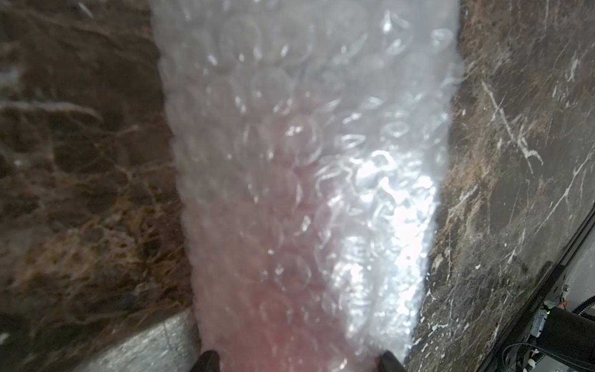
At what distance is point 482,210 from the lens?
24.4cm

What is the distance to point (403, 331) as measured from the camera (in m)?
0.091

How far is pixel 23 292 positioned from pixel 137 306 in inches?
1.22

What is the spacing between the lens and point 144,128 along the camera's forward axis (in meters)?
0.091

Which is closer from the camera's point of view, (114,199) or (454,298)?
(114,199)

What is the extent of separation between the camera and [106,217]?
0.089m

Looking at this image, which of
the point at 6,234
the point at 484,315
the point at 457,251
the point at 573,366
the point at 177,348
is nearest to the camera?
the point at 6,234

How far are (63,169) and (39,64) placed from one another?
2.6 centimetres

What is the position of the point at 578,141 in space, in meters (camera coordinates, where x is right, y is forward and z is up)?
(0.358, 0.368, 0.052)

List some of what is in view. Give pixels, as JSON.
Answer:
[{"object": "wrapped bottle", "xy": [302, 215]}]

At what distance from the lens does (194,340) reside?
11.1cm

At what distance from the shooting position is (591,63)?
33.9 centimetres

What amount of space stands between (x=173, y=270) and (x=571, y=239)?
23.59 inches

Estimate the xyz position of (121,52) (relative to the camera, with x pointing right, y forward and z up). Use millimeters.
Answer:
(-52, 85, 36)

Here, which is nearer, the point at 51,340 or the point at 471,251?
the point at 51,340

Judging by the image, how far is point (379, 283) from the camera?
0.273 feet

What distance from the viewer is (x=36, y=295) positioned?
0.081 metres

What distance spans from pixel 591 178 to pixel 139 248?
2.053 feet
